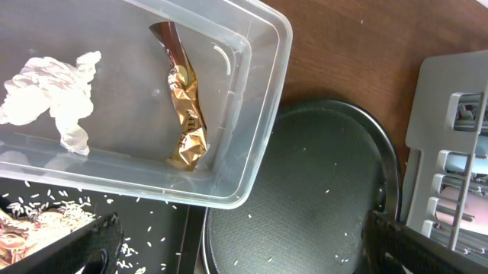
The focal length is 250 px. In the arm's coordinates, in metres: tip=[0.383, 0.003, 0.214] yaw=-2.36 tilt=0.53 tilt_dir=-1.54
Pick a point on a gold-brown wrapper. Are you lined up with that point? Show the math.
Gold-brown wrapper: at (191, 149)
Spot straight below the gripper: (178, 154)
Gap right in the picture ≈ 0.013 m
Gap up in the picture ≈ 0.005 m
Picture right, in the arm's axes = (cos(yaw), sin(yaw)) = (cos(-2.36), sin(-2.36)) = (-0.710, -0.704)
Picture up, in the arm's axes = (-sin(yaw), cos(yaw)) = (0.704, -0.710)
Move = gap right × picture right + gap up × picture up = 0.013 × (-0.710, -0.704) + 0.005 × (0.704, -0.710) = (-0.006, -0.013) m
New position = tip + move = (0.383, 0.003) + (-0.006, -0.013) = (0.377, -0.010) m
Length of the move = √((-0.006)² + (-0.013)²) = 0.014 m
Lined up (within 0.02 m)? 0.014 < 0.02, so yes
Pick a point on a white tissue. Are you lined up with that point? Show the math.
White tissue: at (49, 86)
Spot straight below the gripper: (178, 154)
Gap right in the picture ≈ -0.110 m
Gap up in the picture ≈ 0.067 m
Picture right, in the arm's axes = (cos(yaw), sin(yaw)) = (cos(-2.36), sin(-2.36)) = (-0.710, -0.704)
Picture up, in the arm's axes = (-sin(yaw), cos(yaw)) = (0.704, -0.710)
Move = gap right × picture right + gap up × picture up = -0.110 × (-0.710, -0.704) + 0.067 × (0.704, -0.710) = (0.125, 0.030) m
New position = tip + move = (0.383, 0.003) + (0.125, 0.030) = (0.508, 0.033) m
Length of the move = √(0.125² + 0.030²) = 0.129 m
Lined up (within 0.02 m)? 0.129 ≥ 0.02, so no
